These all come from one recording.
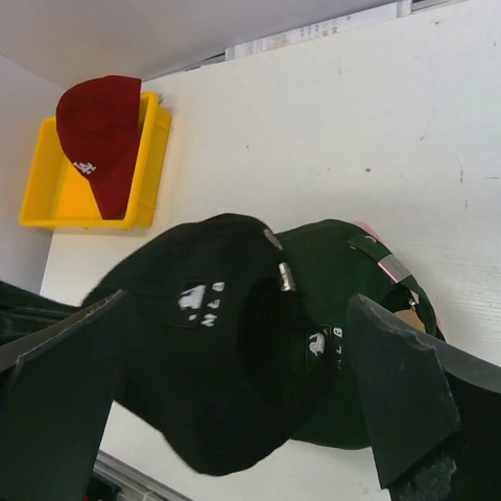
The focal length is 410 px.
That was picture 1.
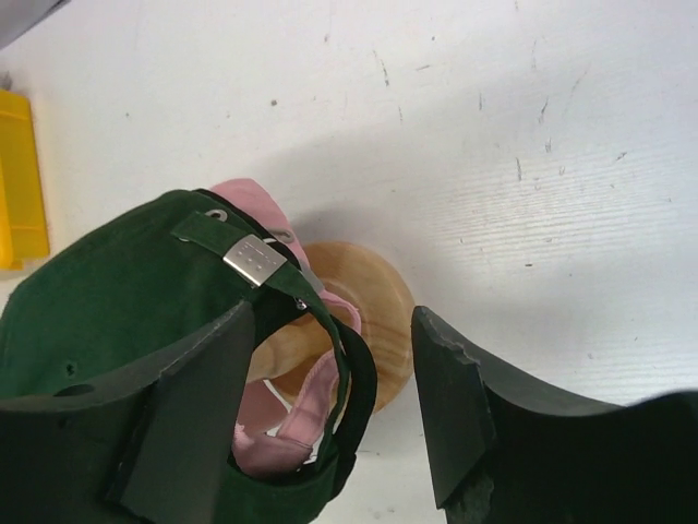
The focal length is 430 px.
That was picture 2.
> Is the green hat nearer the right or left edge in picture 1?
Right.
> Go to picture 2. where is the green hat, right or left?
Left.
